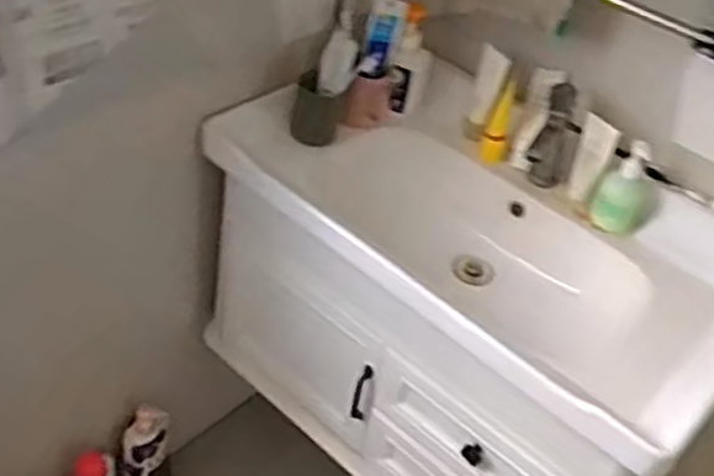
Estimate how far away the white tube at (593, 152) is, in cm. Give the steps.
Endpoints: (604, 120), (577, 203)
Real size ≈ 13.7 cm
Apparent size = √((604 − 577)² + (203 − 120)²) = 87 px
Focal length ≈ 850 px
Distance = focal length × real size / apparent size = 850 × 13.7 / 87 = 133.9 cm
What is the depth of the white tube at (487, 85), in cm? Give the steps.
Endpoints: (498, 49), (475, 140)
Real size ≈ 15.7 cm
Apparent size = √((498 − 475)² + (140 − 49)²) = 94 px
Distance = focal length × real size / apparent size = 850 × 15.7 / 94 = 142.0 cm
